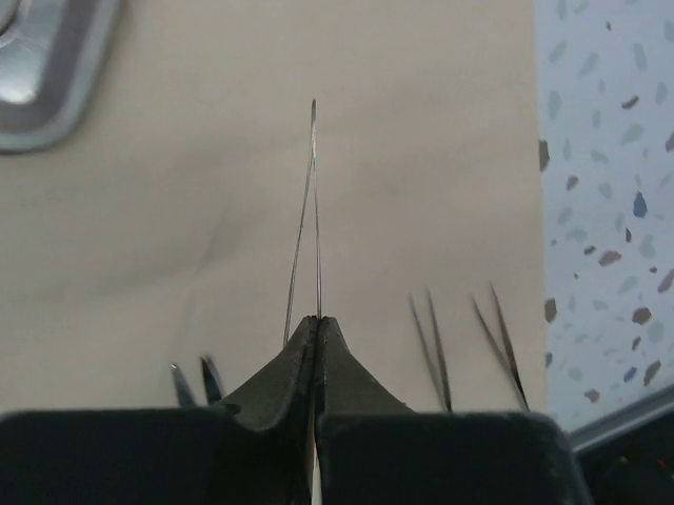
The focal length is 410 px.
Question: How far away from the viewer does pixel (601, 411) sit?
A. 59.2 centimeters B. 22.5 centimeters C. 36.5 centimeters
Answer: C

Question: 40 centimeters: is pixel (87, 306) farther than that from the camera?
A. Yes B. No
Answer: B

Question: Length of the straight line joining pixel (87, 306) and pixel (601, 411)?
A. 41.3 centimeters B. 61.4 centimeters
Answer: A

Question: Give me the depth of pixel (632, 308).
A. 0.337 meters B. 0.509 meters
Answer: A

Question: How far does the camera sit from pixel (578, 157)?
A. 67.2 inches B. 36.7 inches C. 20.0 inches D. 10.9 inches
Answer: D

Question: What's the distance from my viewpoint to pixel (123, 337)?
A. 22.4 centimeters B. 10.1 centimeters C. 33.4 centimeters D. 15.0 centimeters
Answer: A

